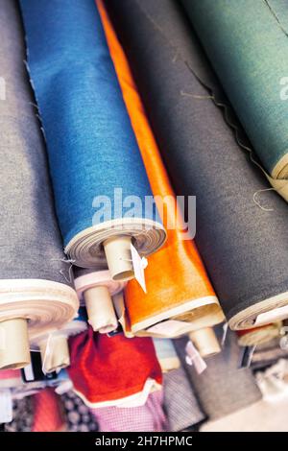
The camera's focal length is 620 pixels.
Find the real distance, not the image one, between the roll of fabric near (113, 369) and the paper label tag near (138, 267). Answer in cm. 23.4
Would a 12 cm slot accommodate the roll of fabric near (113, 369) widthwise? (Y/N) N
